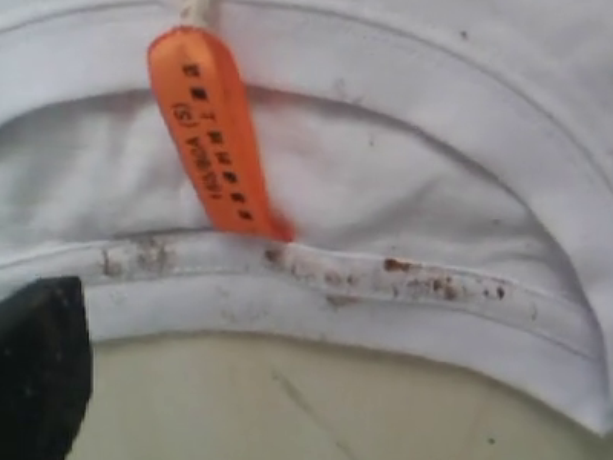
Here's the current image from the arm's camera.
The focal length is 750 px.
1. Where does the ribbed collar at (x=402, y=305) sit laterally compared with the fingertips in metres?
0.003 right
